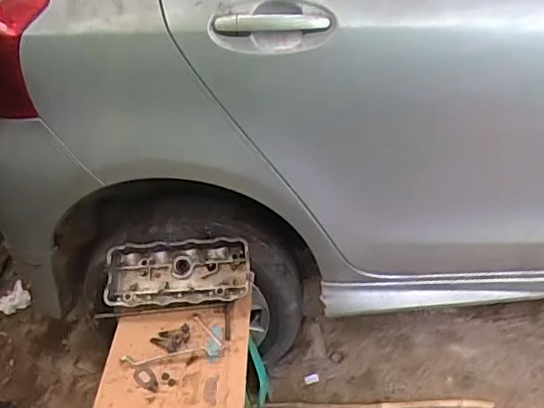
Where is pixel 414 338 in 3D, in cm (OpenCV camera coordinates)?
(42.6, 40.2, 164.9)

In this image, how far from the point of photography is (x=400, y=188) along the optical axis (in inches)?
48.94

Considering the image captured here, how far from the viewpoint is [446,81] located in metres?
1.13

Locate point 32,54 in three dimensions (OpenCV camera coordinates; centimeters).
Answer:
(-45.4, -28.2, 104.4)

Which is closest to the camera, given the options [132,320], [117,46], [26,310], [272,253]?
[117,46]

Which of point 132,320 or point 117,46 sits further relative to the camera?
point 132,320

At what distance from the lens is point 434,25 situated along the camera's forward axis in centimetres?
101.3

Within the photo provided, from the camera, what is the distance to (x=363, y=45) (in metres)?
1.01

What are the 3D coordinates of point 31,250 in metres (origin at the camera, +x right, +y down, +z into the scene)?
(-0.571, 0.111, 1.307)

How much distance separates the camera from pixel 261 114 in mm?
1078

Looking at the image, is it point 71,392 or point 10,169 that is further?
point 71,392

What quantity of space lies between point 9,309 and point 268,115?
116.6cm

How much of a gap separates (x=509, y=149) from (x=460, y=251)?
0.26 m

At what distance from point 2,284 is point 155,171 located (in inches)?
38.86

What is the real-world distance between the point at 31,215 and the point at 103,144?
0.33 m

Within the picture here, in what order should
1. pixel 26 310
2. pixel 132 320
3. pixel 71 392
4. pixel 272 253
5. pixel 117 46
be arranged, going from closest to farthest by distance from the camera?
pixel 117 46 < pixel 132 320 < pixel 272 253 < pixel 71 392 < pixel 26 310

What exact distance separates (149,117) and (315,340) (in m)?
0.82

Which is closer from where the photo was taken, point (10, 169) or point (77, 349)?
point (10, 169)

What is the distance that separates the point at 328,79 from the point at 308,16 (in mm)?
133

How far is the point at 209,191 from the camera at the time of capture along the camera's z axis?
4.424ft

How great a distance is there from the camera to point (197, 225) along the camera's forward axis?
1.24 m

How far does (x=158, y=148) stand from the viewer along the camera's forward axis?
105.1cm

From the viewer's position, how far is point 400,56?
105.7 cm
